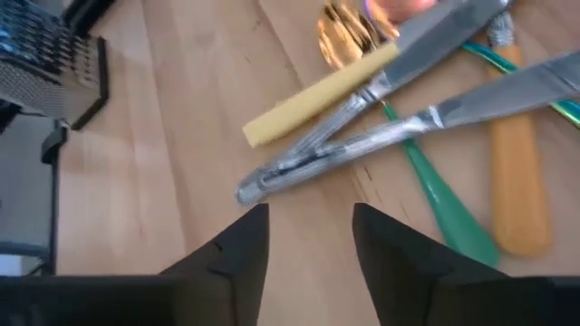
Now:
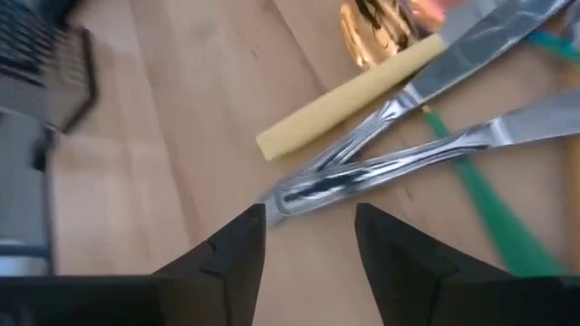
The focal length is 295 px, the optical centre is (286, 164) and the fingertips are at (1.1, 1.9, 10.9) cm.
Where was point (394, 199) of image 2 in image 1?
[355, 178]
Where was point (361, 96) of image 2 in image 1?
[332, 92]
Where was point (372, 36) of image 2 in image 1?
[342, 44]
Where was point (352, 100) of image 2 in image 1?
[325, 95]
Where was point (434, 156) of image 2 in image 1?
[386, 137]
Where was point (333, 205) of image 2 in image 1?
[305, 184]
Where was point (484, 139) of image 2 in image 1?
[429, 124]
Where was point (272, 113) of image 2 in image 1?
[258, 109]
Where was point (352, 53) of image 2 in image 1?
[326, 57]
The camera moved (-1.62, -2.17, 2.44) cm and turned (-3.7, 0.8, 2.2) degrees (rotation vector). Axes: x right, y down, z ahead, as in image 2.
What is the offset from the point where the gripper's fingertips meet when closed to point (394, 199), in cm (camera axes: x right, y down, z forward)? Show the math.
Match in image 1: (355, 178)
Lens distortion: small
With the camera's turn undone = (355, 178) rotated by (3.7, -0.8, -2.2) degrees = (351, 156)
Shift in x = 351 - 394 = -43 px
Pixels from centre = 351 - 286 = 65 px
Depth = (focal length * move right - pixels from centre * move ahead) / shift = (295 * (-1.62) - 65 * 2.44) / (-43) = (-477.9 - 158.6) / (-43) = -636.5 / (-43) = 14.8 cm
Right of the camera = (x - centre x) * depth / focal length = (394 - 286) * 14.8 / 295 = 5.4 cm
Down from the camera = (y - centre y) * depth / focal length = (199 - 164) * 14.8 / 295 = 1.8 cm
Offset = (right, down, depth) - fingertips = (5.4, 1.8, 14.8) - (1.1, 1.9, 10.9) = (4.3, -0.1, 3.9) cm
Between the fingers? no
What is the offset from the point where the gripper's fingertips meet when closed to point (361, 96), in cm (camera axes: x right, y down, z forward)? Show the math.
Match in image 1: (332, 92)
Lens distortion: small
With the camera's turn undone = (332, 92) rotated by (3.7, -0.8, -2.2) degrees = (325, 70)
Shift in x = 325 - 361 = -36 px
Pixels from centre = 325 - 286 = 39 px
Depth = (focal length * move right - pixels from centre * move ahead) / shift = (295 * (-1.62) - 39 * 2.44) / (-36) = (-477.9 - 95.16) / (-36) = -573.06 / (-36) = 15.9 cm
Right of the camera = (x - centre x) * depth / focal length = (361 - 286) * 15.9 / 295 = 4.0 cm
Down from the camera = (y - centre y) * depth / focal length = (96 - 164) * 15.9 / 295 = -3.7 cm
Offset = (right, down, depth) - fingertips = (4.0, -3.7, 15.9) - (1.1, 1.9, 10.9) = (2.9, -5.6, 5.0) cm
Between the fingers? no
